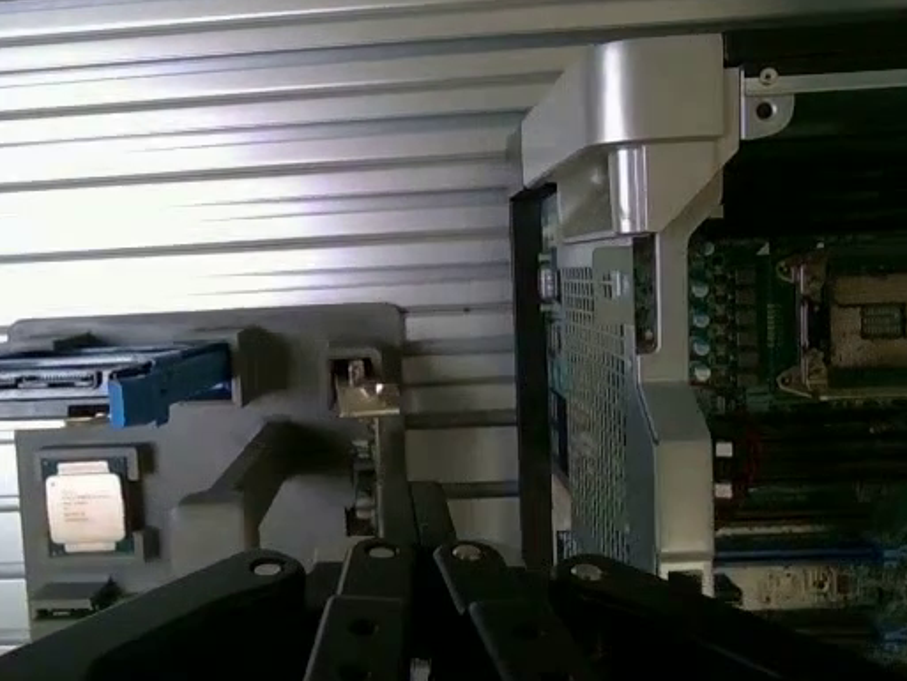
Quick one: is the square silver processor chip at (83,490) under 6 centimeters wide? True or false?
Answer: True.
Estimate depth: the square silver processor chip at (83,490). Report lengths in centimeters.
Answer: Roughly 37.2 centimeters.
